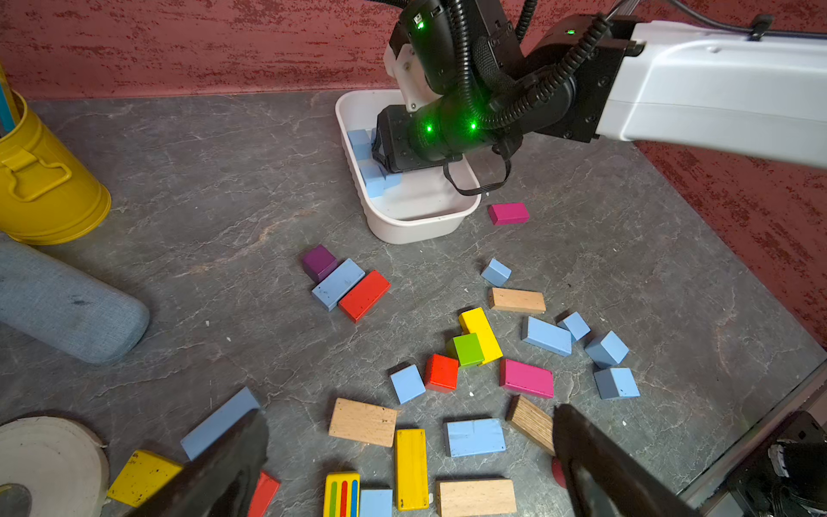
Q: What's the forward offset of the striped block near 342,495 from the fingertips along the tool axis? Give it in centimeters.
A: 6.9
Q: Is the tool tip left of the striped block near 342,495? Reply YES or NO.
A: NO
Q: vertical offset of the striped block near 342,495 from the tool axis in the gripper's own frame? Give it in centimeters.
A: down: 18.7
